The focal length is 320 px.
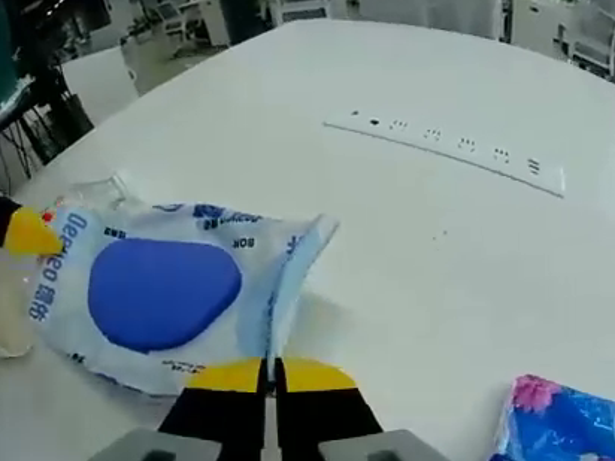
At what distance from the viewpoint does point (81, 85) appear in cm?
141.7

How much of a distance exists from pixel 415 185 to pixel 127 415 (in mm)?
299

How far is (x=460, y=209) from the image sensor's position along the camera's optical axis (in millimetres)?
252

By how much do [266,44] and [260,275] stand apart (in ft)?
2.408

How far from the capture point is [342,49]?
58.3 cm

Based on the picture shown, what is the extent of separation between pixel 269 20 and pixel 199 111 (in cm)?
339.6

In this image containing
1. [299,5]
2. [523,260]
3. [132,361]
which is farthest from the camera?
[299,5]

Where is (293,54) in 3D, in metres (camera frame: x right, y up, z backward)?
(-0.020, 0.373, -0.595)

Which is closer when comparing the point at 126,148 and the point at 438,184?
the point at 438,184

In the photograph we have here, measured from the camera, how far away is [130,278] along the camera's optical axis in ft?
0.534

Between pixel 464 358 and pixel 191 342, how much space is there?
0.532 ft

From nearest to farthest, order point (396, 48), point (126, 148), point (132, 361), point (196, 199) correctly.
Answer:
point (132, 361) < point (196, 199) < point (126, 148) < point (396, 48)

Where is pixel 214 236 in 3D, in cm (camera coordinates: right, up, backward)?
(-5.4, -0.4, -17.9)

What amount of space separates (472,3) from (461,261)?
0.902 m

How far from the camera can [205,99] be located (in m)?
0.487

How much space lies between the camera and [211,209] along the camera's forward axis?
190 mm

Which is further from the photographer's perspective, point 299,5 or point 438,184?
point 299,5

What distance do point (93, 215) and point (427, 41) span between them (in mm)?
739

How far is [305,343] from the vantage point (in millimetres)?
193

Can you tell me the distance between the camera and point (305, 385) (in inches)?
3.43

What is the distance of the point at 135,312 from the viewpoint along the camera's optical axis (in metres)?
0.149

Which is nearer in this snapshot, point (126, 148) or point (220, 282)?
point (220, 282)

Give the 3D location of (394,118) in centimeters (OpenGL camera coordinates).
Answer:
(11.1, 13.6, -36.2)
